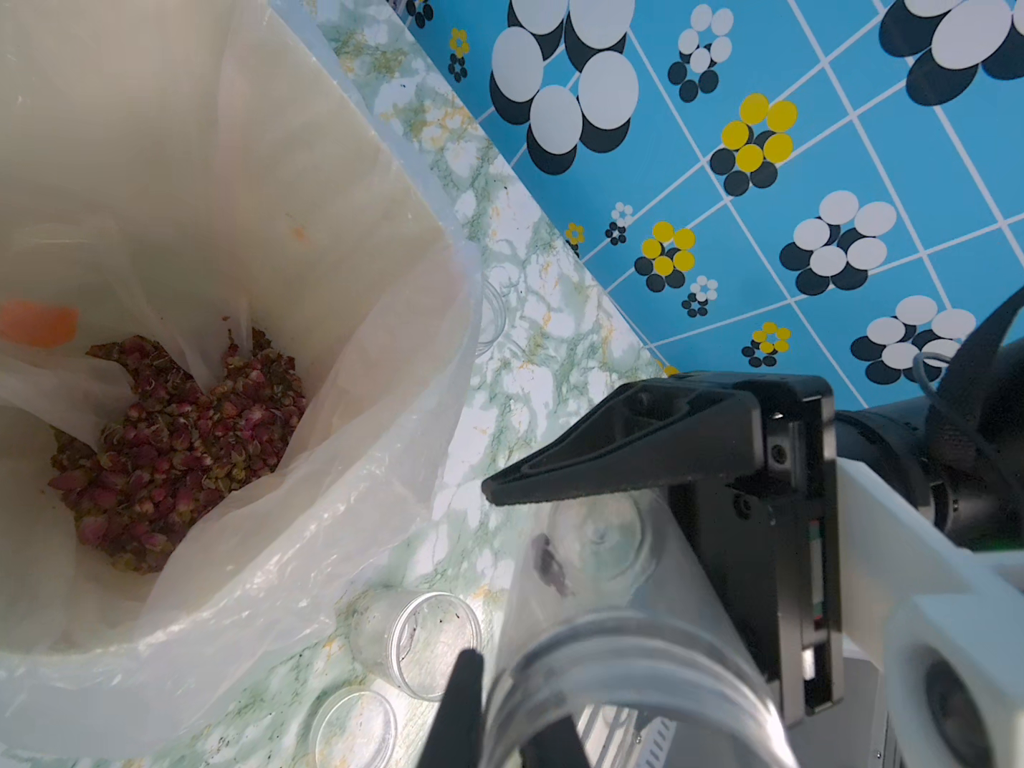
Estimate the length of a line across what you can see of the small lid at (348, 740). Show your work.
Actual size ≈ 6.7 cm
Edges: (312, 740), (395, 740)
Size in the image = 395 − 312 = 83 px
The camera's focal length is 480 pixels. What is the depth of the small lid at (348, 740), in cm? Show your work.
Depth = focal length × actual size ÷ size in the image = 480 × 6.7 ÷ 83 = 38.7 cm
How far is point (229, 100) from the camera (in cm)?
24.2
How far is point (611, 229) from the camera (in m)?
0.700
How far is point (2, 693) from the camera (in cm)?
12.0
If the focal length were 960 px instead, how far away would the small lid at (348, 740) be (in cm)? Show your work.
Depth = focal length × actual size ÷ size in the image = 960 × 6.7 ÷ 83 = 77.5 cm
